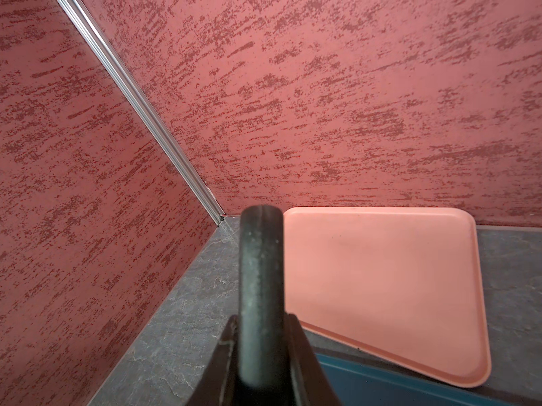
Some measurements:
depth order the spot at pixel (125, 243) vs the spot at pixel (335, 94) - farther: spot at pixel (125, 243)
nearer to lens (the spot at pixel (67, 241) / the spot at pixel (191, 240)): spot at pixel (67, 241)
the spot at pixel (294, 298) distance from lens (inches): 17.2
the spot at pixel (19, 147) depth estimate (inches): 16.7
estimated depth of the spot at pixel (16, 231) (inches): 16.6
real distance the spot at pixel (16, 231) to the spot at pixel (19, 147) (inches): 6.1
3D dist the spot at pixel (67, 241) to the spot at pixel (191, 240) (inches): 12.7
